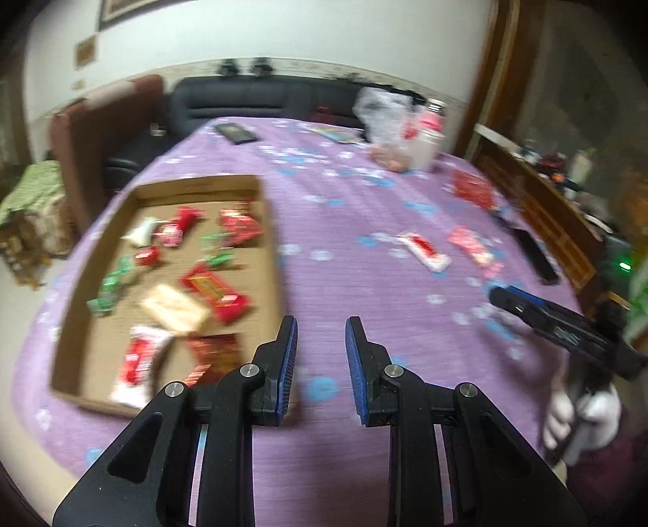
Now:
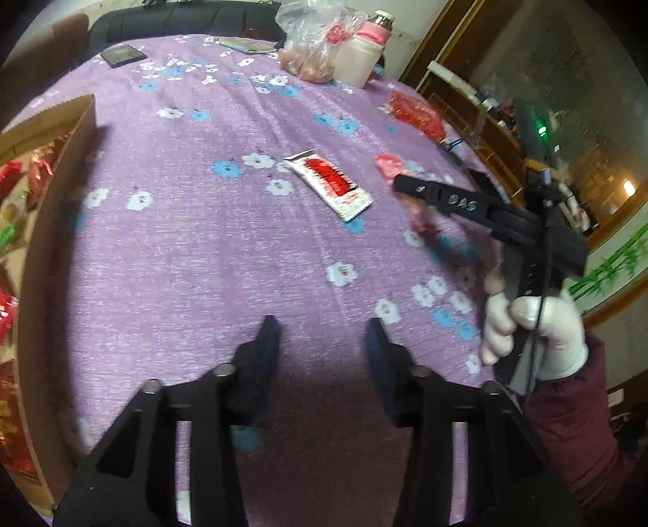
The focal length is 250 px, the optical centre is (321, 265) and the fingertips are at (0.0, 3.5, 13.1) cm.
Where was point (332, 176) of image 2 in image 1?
[426, 246]
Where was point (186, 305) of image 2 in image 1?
[365, 309]
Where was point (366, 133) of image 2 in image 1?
[441, 213]
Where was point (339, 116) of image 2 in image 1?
[421, 202]
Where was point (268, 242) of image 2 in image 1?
[398, 282]
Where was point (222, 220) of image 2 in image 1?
[373, 270]
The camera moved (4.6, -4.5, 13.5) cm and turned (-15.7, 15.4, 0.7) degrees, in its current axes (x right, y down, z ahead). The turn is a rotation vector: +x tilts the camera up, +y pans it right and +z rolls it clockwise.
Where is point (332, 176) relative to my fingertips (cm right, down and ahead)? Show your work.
In image 1: (426, 246)
Lens distortion: too large to triangulate
Depth ≈ 19.5 cm
Right of the camera ≈ 0.9 cm
Down from the camera ≈ -7.3 cm
From the fingertips = (right, down, depth) - fingertips = (0.9, -7.3, 19.5) - (0.0, 3.5, 13.1) = (0.9, -10.8, 6.4) cm
Would closing now pinch that exact spot? no
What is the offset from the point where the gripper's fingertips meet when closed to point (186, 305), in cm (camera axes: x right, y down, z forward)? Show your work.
In image 1: (365, 309)
Lens distortion: too large to triangulate
Depth ≈ 11.7 cm
Right of the camera ≈ -7.1 cm
Down from the camera ≈ 2.1 cm
From the fingertips = (right, down, depth) - fingertips = (-7.1, 2.1, 11.7) - (0.0, 3.5, 13.1) = (-7.1, -1.4, -1.4) cm
Would closing now pinch that exact spot? no
